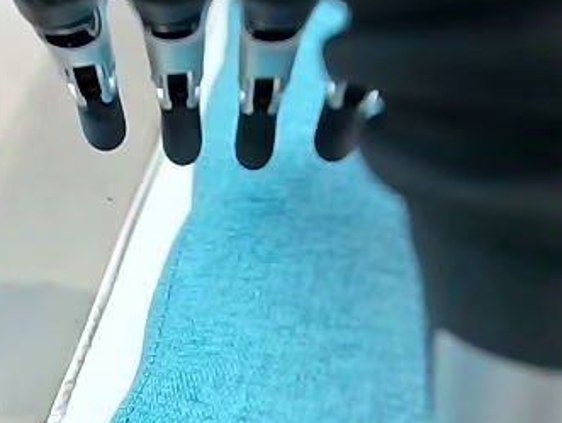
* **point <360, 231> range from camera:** 19.3 cm
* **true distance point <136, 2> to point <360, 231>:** 12.3 cm
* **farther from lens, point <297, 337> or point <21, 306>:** point <21, 306>
